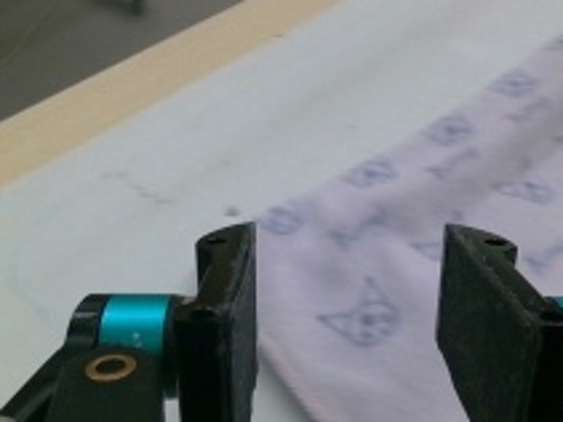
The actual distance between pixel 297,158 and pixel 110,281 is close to 11.0 centimetres.
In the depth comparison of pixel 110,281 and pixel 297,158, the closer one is pixel 110,281.
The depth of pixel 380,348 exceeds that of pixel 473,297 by 13.1 centimetres.
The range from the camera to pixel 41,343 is 22.9 centimetres.
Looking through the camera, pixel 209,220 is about 26.9 centimetres away.
